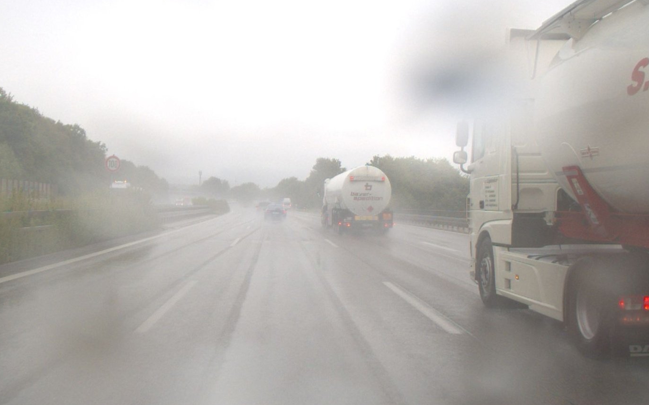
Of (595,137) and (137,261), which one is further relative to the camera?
(137,261)

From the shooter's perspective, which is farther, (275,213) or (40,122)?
(275,213)

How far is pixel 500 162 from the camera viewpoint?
11.1 metres

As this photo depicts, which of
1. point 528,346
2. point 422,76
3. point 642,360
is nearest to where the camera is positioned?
point 642,360

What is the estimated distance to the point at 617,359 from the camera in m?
6.65

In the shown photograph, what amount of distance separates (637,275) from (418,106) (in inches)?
346

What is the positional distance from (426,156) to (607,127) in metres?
28.6

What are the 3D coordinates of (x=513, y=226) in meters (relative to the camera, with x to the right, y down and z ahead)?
(2.56, 0.31, 10.44)

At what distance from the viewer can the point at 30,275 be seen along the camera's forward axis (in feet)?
52.0

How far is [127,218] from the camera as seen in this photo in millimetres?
35439

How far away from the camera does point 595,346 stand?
694cm

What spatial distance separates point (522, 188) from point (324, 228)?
85.5 feet

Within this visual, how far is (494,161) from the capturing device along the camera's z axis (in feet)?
38.0

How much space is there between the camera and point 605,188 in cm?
820

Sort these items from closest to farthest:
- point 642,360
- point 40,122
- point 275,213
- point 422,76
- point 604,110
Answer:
1. point 642,360
2. point 604,110
3. point 422,76
4. point 40,122
5. point 275,213

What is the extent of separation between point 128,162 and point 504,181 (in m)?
27.2

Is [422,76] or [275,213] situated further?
[275,213]

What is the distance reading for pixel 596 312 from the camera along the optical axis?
7708 millimetres

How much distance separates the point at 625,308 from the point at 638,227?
670mm

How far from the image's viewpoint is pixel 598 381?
6.62m

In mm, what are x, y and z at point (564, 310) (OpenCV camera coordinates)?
(2686, 1154, 8656)

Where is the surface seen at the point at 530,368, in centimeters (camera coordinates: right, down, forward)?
(192, 148, 720)

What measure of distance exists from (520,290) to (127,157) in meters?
28.2
